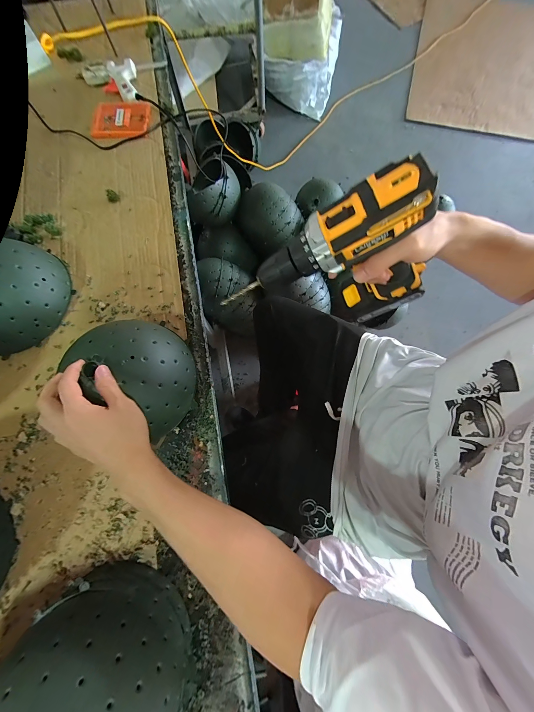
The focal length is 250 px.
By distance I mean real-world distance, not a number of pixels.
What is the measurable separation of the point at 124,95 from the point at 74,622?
3.118 ft

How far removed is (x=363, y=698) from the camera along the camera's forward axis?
177 mm

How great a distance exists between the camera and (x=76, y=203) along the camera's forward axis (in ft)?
1.736

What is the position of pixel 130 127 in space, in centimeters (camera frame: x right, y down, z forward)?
(-30.8, -51.5, 57.1)

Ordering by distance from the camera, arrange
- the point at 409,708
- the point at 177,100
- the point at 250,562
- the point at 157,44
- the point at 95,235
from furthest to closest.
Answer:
the point at 177,100, the point at 157,44, the point at 95,235, the point at 250,562, the point at 409,708

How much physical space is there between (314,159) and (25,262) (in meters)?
1.579

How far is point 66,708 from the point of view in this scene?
0.227 m

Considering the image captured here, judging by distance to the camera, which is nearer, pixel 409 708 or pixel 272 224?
pixel 409 708

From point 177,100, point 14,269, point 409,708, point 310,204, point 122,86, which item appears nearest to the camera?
point 409,708

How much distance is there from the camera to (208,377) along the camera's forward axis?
0.432 m

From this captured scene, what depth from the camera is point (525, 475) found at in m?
0.214

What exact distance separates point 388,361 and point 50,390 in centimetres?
52.6

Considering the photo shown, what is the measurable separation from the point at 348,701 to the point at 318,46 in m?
2.337

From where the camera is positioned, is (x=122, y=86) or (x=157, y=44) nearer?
(x=122, y=86)

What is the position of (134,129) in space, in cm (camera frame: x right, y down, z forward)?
(-29.8, -51.1, 57.1)

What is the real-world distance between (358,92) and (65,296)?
2.160 metres

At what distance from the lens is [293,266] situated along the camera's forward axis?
277 mm

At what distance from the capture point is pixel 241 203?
38.34 inches

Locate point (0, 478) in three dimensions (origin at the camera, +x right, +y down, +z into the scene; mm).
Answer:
(-420, 193, 400)

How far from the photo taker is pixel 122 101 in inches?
22.91

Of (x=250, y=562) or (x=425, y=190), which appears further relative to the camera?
(x=250, y=562)

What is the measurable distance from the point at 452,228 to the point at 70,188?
711 millimetres

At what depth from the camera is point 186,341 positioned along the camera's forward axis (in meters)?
0.450
